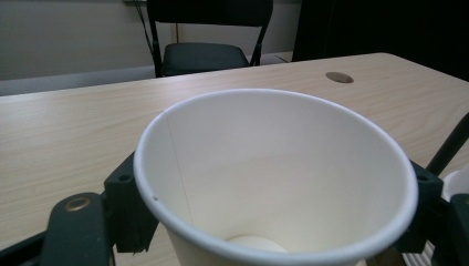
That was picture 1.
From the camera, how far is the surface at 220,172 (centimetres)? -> around 10.2 cm
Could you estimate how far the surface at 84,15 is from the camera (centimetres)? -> around 111.1 cm
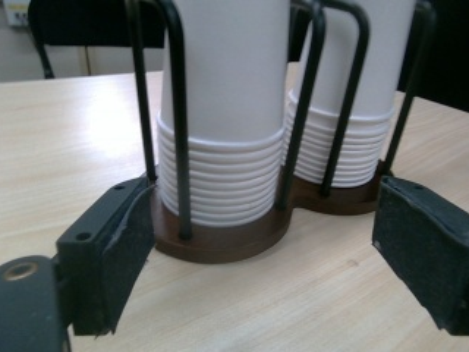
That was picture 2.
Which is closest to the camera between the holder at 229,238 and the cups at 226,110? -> the cups
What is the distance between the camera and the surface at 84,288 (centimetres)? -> around 6.6 cm
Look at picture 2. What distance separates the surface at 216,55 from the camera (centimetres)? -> around 14.0 cm
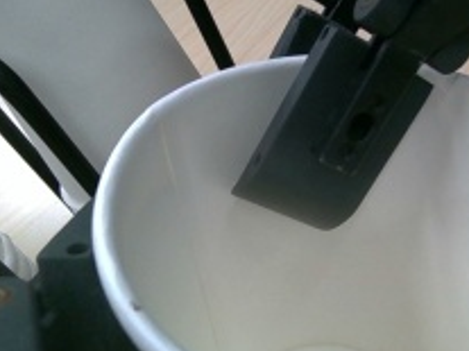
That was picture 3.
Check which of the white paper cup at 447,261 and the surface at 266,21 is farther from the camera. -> the surface at 266,21
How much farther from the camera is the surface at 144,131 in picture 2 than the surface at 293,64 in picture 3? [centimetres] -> 10.8 cm
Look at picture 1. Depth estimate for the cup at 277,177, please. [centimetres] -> around 10.4 cm
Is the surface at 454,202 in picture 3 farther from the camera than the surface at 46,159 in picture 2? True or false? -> false
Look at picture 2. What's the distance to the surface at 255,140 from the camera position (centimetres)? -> around 16.4 cm
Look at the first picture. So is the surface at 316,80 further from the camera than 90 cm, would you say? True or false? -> false
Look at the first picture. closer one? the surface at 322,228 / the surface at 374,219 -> the surface at 374,219
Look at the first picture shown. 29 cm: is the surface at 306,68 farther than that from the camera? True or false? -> true
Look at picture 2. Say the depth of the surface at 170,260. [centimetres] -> around 17.5 cm
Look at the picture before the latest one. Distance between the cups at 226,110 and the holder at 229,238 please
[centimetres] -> around 7.1 cm
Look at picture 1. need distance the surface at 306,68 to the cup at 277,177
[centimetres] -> around 39.6 cm
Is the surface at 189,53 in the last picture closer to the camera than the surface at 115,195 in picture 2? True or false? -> false
